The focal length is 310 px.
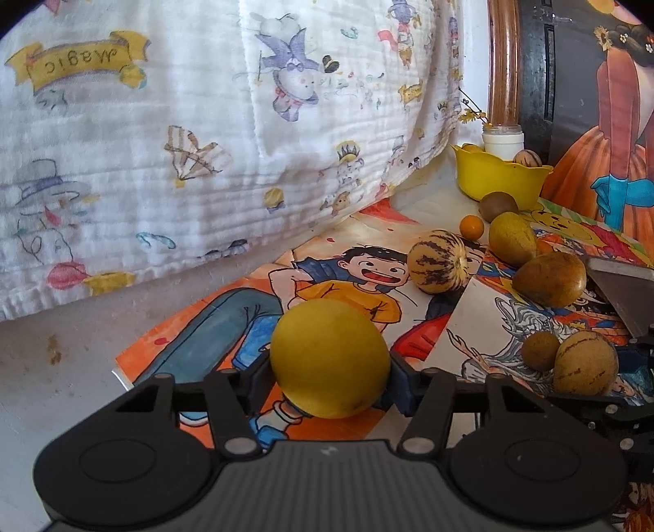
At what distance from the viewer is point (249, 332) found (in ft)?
0.61

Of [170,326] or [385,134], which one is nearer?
[170,326]

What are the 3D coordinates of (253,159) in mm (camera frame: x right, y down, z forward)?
(-43, -71, 160)

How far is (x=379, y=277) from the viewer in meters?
0.27

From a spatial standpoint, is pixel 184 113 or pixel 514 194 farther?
pixel 514 194

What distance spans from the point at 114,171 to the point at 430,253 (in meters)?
0.21

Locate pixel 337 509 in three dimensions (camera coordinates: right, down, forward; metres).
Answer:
(0.001, 0.038, 0.041)

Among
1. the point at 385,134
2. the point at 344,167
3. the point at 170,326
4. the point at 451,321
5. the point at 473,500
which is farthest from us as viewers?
the point at 385,134

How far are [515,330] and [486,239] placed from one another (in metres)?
0.20

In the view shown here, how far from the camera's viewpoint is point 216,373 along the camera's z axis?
10.0 cm

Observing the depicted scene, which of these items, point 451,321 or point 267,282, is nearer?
point 451,321

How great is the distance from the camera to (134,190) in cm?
11.8

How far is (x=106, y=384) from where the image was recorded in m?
0.14

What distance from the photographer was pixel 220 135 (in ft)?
0.46

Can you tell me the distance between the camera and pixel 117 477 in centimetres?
3.9

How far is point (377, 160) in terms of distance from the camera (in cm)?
27.1

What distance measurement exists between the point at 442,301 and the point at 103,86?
0.26 m

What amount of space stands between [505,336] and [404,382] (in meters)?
0.12

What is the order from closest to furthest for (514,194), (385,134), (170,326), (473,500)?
(473,500)
(170,326)
(385,134)
(514,194)

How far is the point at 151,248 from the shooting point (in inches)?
5.51

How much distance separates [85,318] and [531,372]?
0.28 meters

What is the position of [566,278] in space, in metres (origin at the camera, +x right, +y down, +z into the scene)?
(0.203, -0.004, 0.200)

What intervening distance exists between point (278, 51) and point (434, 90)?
34.2 cm
